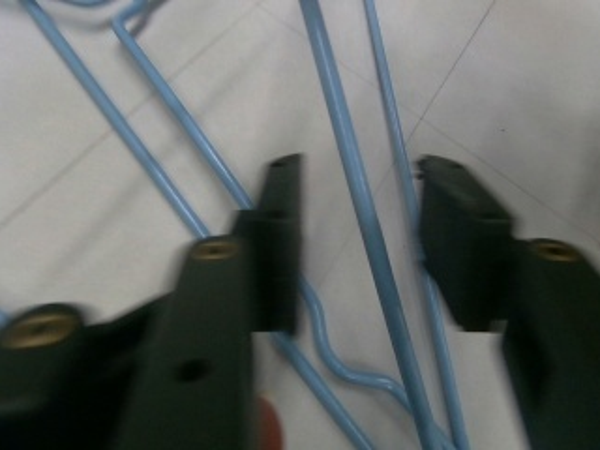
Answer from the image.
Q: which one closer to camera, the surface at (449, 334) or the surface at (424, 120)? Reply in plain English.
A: Looking at the surface at (449, 334) and the surface at (424, 120), the camera sits closer to the surface at (449, 334).
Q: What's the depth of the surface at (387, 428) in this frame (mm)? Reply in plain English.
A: The depth of the surface at (387, 428) is 132 mm.
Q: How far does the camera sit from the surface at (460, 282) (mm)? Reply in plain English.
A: Measured from the camera, the surface at (460, 282) is 82 mm away.
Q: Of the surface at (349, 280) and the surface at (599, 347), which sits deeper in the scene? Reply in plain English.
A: Given the surface at (349, 280) and the surface at (599, 347), the farther one from the lens is the surface at (349, 280).
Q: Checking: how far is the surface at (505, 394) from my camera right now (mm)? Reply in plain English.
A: In camera coordinates, the surface at (505, 394) has a depth of 143 mm.
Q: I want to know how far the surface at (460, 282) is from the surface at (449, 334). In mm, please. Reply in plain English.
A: Between the surface at (460, 282) and the surface at (449, 334), the distance is 76 mm.
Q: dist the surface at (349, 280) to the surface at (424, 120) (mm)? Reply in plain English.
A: The Euclidean distance from the surface at (349, 280) to the surface at (424, 120) measures 88 mm.
